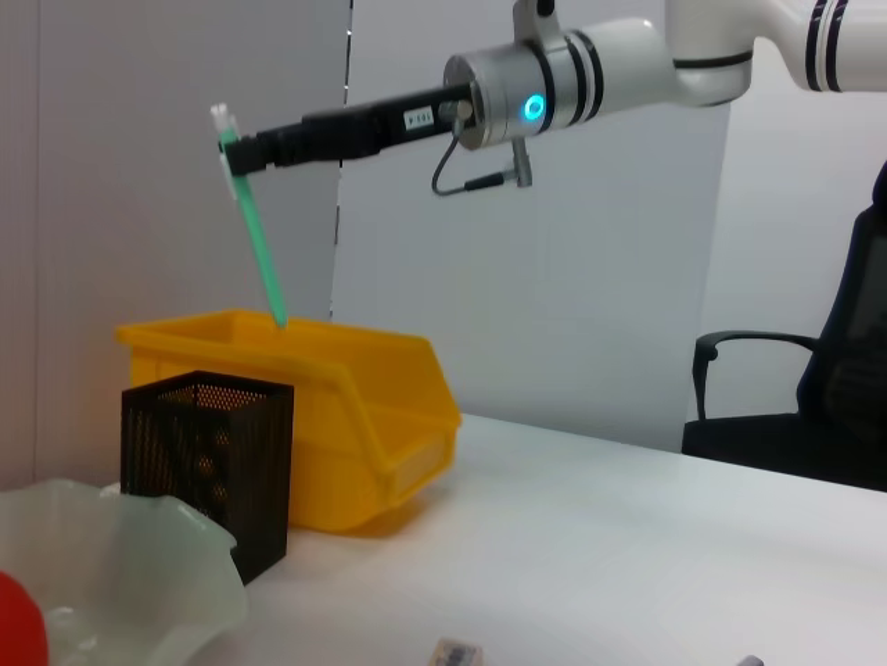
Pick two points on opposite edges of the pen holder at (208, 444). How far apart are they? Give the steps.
Real size ≈ 9.7 cm
Opposite edges: (121, 473), (290, 480)
Size in pixels = √((290 - 121)² + (480 - 473)²) = 169 px
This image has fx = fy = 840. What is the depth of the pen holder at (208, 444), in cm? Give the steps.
Distance = focal length · real size / size in pixels = 840 · 9.7 / 169 = 48.2 cm
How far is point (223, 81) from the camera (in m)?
0.736
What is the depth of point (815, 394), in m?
2.187
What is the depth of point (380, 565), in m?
0.529
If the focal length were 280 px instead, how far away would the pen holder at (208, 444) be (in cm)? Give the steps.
Distance = focal length · real size / size in pixels = 280 · 9.7 / 169 = 16.1 cm
